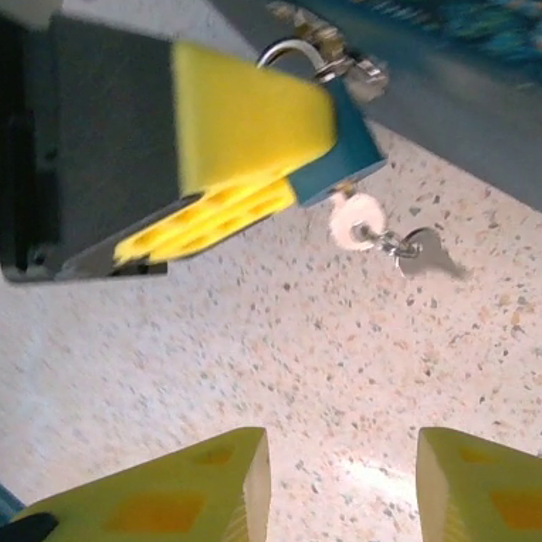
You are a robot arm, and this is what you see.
Operator question: is the key at (432,257) to the gripper's left in this view?
[A] No
[B] Yes
Answer: A
Is the gripper pointing at the small bluish padlock at (355,156) tightly enough, meaning within 50 millimeters?
[A] Yes
[B] No
Answer: A
Work out how far the key at (432,257) is from the camera's viewpoint.
[A] 208 millimeters
[B] 117 millimeters
Answer: A
How far forward along the gripper's pointing direction does the small bluish padlock at (355,156) sit relative to the gripper's fingertips?
[A] 124 millimeters
[B] 62 millimeters
Answer: B
